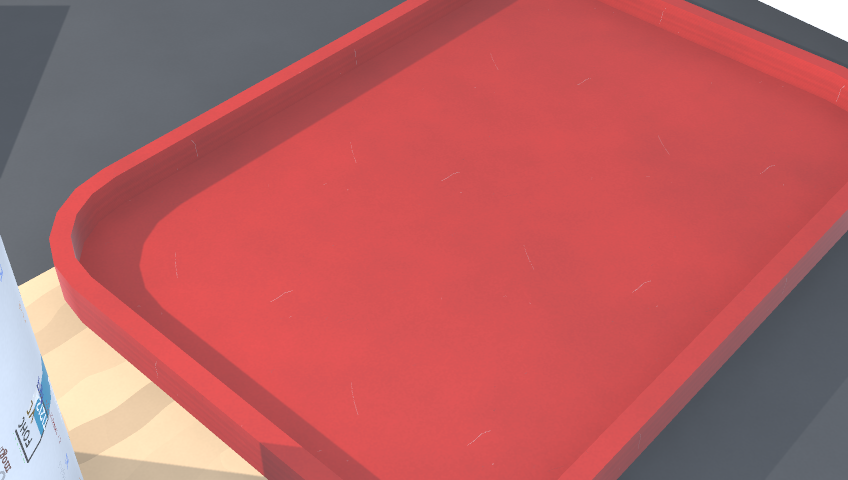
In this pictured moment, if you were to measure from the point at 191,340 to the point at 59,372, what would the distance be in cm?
3.7

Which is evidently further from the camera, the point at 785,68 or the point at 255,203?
the point at 785,68

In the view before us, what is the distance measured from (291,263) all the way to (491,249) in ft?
0.203

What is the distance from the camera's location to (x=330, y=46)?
0.400 m

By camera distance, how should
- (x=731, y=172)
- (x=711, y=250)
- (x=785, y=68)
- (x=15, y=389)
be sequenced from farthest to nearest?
(x=785, y=68), (x=731, y=172), (x=711, y=250), (x=15, y=389)

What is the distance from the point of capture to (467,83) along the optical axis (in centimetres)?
40.4

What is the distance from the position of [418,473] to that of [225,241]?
0.344 ft

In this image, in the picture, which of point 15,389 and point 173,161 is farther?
point 173,161

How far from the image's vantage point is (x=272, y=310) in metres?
0.318

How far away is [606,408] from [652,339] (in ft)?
0.098

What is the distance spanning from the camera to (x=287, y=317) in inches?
12.44

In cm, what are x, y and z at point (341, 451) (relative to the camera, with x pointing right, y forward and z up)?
(-2.1, 28.2, -5.5)

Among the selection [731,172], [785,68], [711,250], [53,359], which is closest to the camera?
[53,359]

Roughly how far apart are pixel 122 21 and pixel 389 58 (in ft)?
0.373

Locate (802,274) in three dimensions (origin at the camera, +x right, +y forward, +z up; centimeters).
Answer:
(11.5, 33.2, -1.0)

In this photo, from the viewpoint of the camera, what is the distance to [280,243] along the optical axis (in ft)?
1.112

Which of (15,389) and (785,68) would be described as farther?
(785,68)

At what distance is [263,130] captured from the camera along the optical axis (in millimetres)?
381

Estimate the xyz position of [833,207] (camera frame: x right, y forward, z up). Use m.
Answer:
(0.127, 0.337, 0.010)

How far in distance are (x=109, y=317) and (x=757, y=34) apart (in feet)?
0.848

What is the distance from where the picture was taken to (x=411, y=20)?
423 mm

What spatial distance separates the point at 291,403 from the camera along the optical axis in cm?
29.3

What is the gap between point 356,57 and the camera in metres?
0.408
